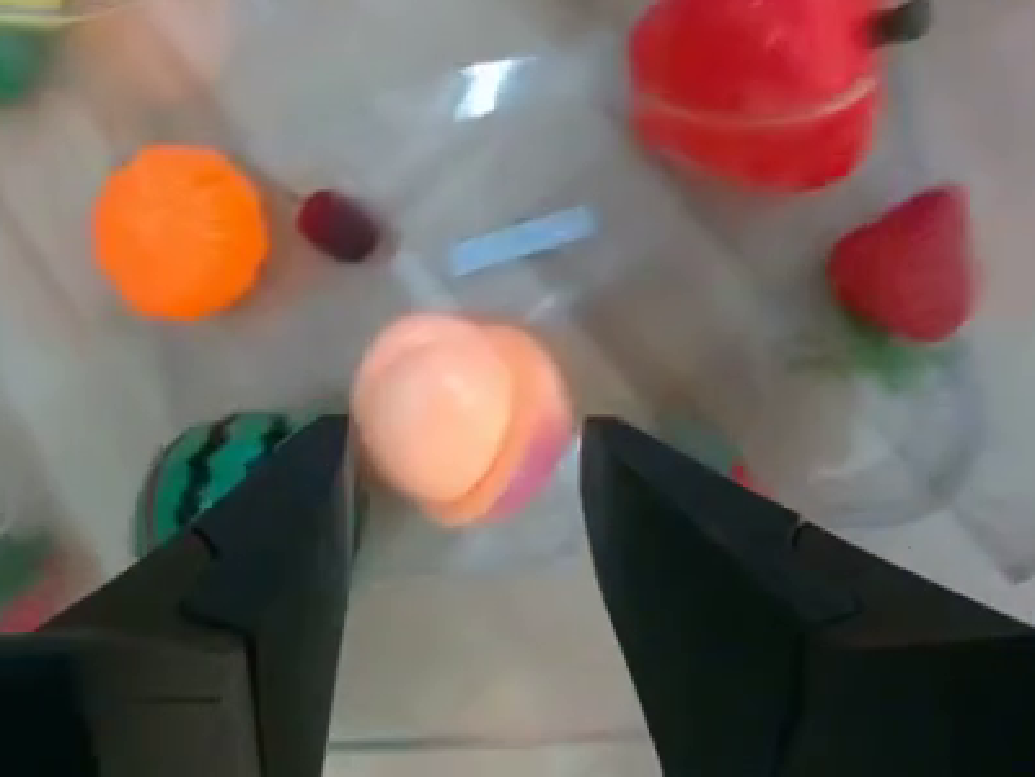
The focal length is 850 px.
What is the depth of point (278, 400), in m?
0.268
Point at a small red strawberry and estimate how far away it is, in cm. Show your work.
Pixel: (904, 260)
Edges: (894, 207), (908, 341)
Apparent span = sqrt((908 - 894)**2 + (341 - 207)**2) = 135 px
True span ~ 3.2 cm
Distance from the camera = focal length * true span / apparent span = 850 * 3.2 / 135 = 20.1 cm
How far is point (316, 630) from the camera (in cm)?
7.1
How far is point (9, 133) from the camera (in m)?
0.297
